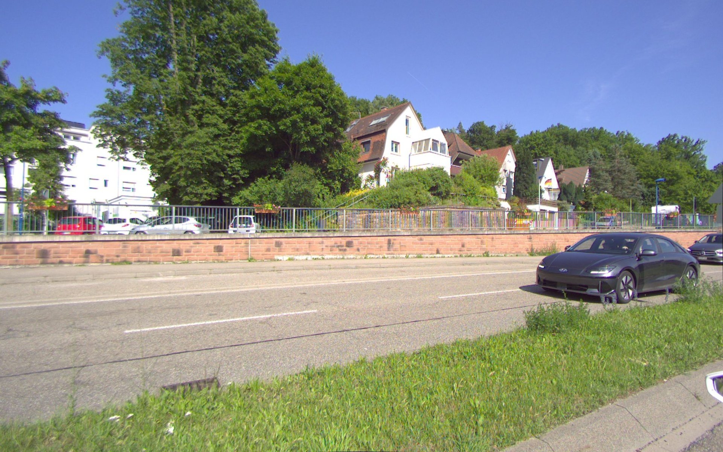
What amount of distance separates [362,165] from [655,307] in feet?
100

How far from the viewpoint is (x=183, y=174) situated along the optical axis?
26646 mm

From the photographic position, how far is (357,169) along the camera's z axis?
36.1 m

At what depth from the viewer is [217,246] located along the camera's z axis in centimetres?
1431

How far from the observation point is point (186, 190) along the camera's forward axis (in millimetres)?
28195

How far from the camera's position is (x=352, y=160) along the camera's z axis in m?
30.5

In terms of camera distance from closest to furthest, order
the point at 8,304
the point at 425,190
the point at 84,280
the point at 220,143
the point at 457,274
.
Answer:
the point at 8,304 → the point at 84,280 → the point at 457,274 → the point at 425,190 → the point at 220,143

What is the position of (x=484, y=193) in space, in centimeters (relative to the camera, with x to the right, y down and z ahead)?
(1023, -291, 3157)

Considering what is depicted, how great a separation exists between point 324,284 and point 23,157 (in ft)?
38.0

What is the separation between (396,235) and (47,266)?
1280 centimetres

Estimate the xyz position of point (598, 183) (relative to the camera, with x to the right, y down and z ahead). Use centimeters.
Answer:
(4369, -811, 6905)

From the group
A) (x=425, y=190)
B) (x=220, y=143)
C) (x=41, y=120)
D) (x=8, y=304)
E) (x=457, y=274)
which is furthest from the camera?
(x=220, y=143)

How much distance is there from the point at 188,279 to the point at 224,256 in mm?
4824

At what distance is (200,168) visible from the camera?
26.3 m

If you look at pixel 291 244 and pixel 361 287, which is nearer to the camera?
pixel 361 287

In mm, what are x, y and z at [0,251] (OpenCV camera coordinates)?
(-10984, 651, 11200)

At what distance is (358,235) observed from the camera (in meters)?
16.9

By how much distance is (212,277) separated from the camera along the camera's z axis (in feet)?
32.8

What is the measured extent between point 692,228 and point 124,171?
60441 millimetres

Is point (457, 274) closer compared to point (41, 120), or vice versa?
point (457, 274)

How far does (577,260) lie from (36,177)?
4856 cm

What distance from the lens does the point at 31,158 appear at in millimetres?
13587
